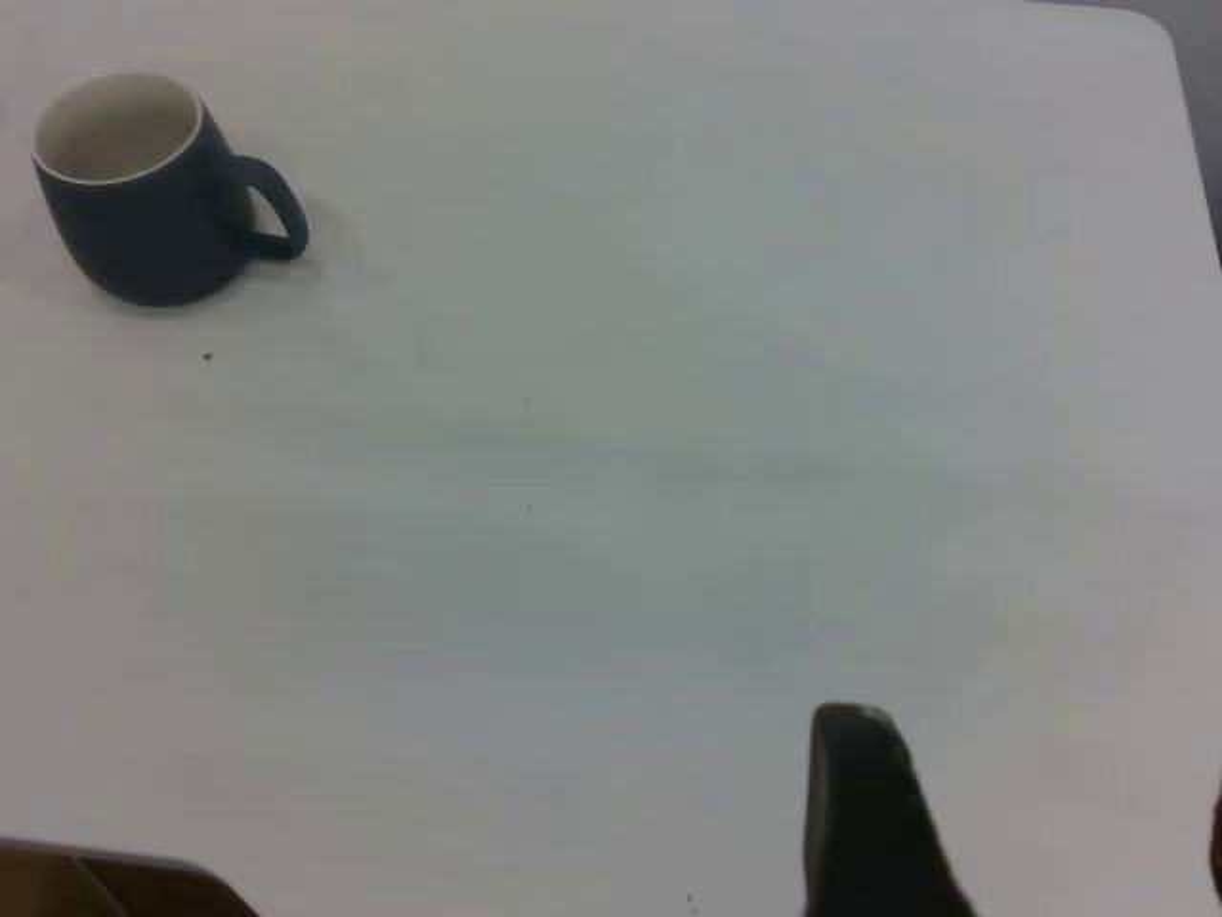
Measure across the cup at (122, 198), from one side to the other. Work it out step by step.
True size ≈ 8.8 cm
Edges: (58, 226), (230, 152)
Apparent size = √((230 - 58)² + (226 - 152)²) = 187 px
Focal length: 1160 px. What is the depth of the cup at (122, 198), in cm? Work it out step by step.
Distance = focal length × true size / apparent size = 1160 × 8.8 / 187 = 54.6 cm
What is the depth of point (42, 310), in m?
0.607
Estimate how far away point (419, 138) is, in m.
0.673
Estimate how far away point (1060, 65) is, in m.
0.703
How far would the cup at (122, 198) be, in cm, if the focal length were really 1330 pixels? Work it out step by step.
Distance = focal length × true size / apparent size = 1330 × 8.8 / 187 = 62.6 cm
